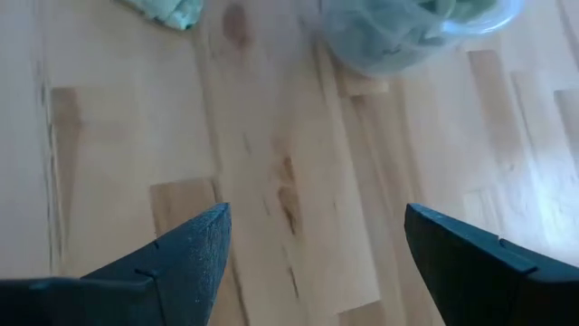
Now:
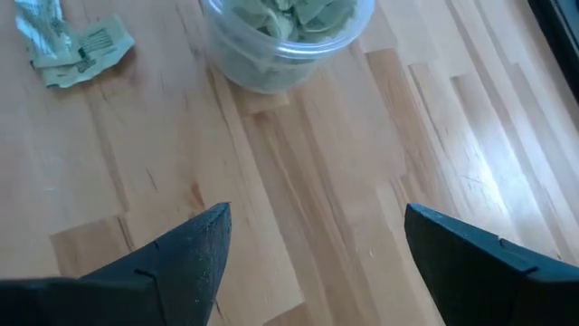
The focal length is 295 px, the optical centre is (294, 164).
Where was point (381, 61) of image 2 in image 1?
[482, 62]
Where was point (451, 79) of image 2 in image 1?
[555, 92]
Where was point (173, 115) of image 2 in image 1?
[274, 84]
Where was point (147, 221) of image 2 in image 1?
[238, 187]
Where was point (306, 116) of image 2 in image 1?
[403, 107]
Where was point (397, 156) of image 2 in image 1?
[489, 165]
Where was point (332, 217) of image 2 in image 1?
hidden
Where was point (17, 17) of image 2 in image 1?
out of view
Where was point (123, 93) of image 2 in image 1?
[230, 54]
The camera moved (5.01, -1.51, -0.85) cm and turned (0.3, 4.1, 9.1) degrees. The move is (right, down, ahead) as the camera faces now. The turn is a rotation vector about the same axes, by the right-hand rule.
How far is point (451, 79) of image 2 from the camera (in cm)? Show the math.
In image 1: (555, 92)
Lens distortion: small
Without the rotation = (555, 92) rotated by (-0.3, -4.1, -9.1) degrees = (506, 61)
Parallax in x = 506 - 451 = 55 px
Pixels from centre = 506 - 294 = 212 px
Depth = (focal length × move right - pixels from centre × move ahead) / parallax = (295 × 5.01 - 212 × (-0.85)) / 55 = (1477.95 - (-180.2)) / 55 = 1658.15 / 55 = 30.1 cm
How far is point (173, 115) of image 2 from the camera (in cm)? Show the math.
In image 1: (274, 84)
Lens distortion: small
Without the rotation = (274, 84) rotated by (-0.3, -4.1, -9.1) degrees = (240, 91)
Parallax in x = 240 - 173 = 67 px
Pixels from centre = 240 - 294 = -54 px
Depth = (focal length × move right - pixels from centre × move ahead) / parallax = (295 × 5.01 - (-54) × (-0.85)) / 67 = (1477.95 - 45.9) / 67 = 1432.05 / 67 = 21.4 cm
